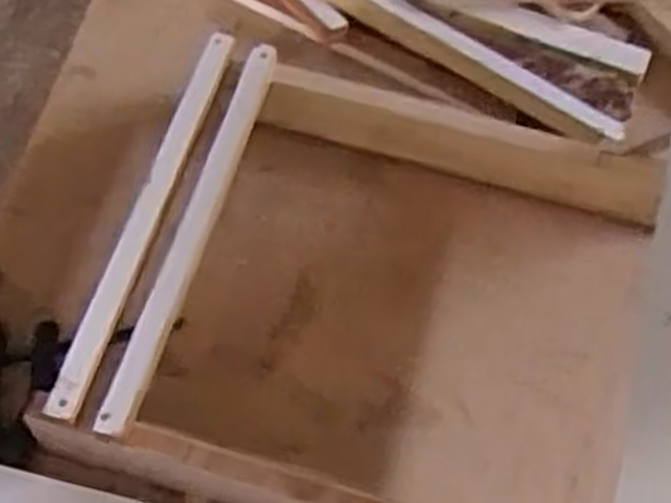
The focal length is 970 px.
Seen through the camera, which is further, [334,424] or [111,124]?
[111,124]

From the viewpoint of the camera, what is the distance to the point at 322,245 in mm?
680

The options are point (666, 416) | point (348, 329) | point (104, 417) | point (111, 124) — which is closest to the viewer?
point (104, 417)

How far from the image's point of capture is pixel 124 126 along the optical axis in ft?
2.35

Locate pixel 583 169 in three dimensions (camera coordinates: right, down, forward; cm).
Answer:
(16.8, -5.5, 66.0)

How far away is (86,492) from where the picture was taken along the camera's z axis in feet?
1.80

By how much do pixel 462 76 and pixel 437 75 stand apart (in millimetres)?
19

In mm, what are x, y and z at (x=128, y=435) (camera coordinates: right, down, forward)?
(-117, 104, 539)

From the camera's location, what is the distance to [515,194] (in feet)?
2.27

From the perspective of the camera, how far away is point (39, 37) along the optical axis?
1.81 meters

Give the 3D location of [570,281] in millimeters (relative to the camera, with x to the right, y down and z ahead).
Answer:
(160, 21, 659)

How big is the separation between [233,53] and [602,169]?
267 mm

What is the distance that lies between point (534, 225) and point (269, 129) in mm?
205

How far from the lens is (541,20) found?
763mm

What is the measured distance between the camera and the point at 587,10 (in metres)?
0.76

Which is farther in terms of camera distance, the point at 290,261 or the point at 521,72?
the point at 521,72

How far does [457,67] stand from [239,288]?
236 millimetres

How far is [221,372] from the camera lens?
62.3cm

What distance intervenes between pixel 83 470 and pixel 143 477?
0.04 metres

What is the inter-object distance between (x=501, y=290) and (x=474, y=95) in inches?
6.20

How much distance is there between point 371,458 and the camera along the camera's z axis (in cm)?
60.0

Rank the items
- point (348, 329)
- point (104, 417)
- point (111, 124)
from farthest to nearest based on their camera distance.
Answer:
point (111, 124)
point (348, 329)
point (104, 417)

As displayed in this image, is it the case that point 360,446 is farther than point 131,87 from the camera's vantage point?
No
